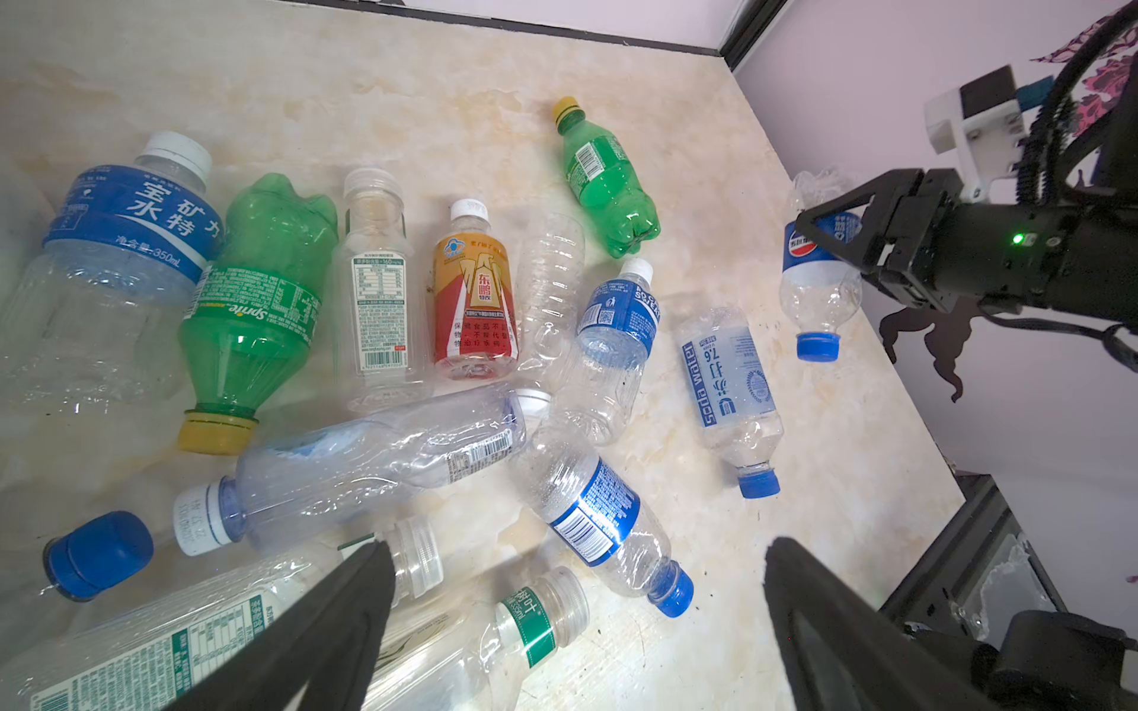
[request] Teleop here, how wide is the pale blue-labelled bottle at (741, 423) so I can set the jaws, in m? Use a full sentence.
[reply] To grasp the pale blue-labelled bottle at (741, 423), the gripper must open about 0.067m.
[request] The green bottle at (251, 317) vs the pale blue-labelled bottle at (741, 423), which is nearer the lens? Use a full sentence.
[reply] Of the green bottle at (251, 317) and the pale blue-labelled bottle at (741, 423), the lower depth value goes to the green bottle.
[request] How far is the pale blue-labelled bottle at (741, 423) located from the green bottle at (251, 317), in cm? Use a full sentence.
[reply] The estimated distance from the green bottle at (251, 317) to the pale blue-labelled bottle at (741, 423) is 35.8cm.
